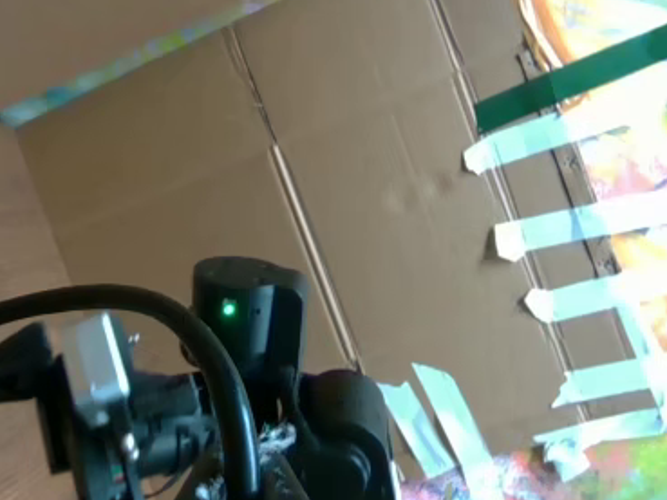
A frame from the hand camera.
Q: Need depth of pixel [118, 192] from the camera.
(A) 49.2 centimeters
(B) 100.6 centimeters
A: B
Q: From this vantage point, how far off is pixel [78, 46]?
(A) 40.5 centimeters
(B) 357.8 centimeters
(C) 173.0 centimeters
(D) 83.7 centimeters
A: D
Q: Distance from camera: which is greater, pixel [304, 284] or pixel [640, 421]?
(A) pixel [640, 421]
(B) pixel [304, 284]
A: A
Q: the camera and pixel [306, 170] more than 240 centimeters apart?
(A) No
(B) Yes
A: A
Q: At what distance from the camera does pixel [351, 219] appear?
(A) 96.4 centimeters
(B) 196.1 centimeters
A: A
Q: Along the viewing direction, how far away is pixel [579, 291]?
(A) 53.4 centimeters
(B) 95.5 centimeters
A: B
